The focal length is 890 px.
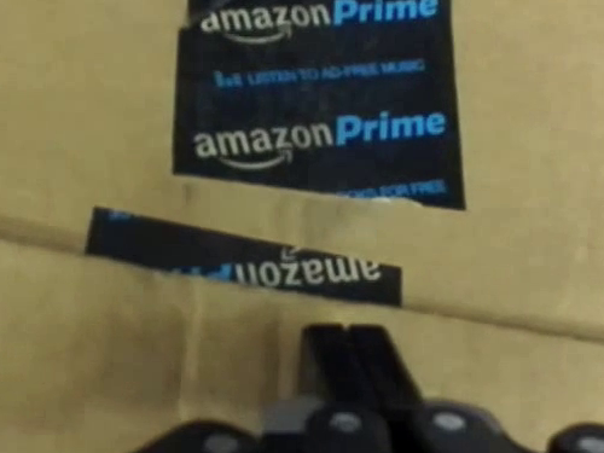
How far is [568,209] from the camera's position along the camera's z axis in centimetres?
20.5

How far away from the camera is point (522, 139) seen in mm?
211

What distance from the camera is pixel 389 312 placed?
0.181 meters

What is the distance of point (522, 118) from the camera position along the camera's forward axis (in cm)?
21.4

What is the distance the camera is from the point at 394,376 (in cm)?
14.7

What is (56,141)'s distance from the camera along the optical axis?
0.599ft

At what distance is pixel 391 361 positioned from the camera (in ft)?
0.501

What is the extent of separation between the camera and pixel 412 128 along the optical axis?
0.674 ft
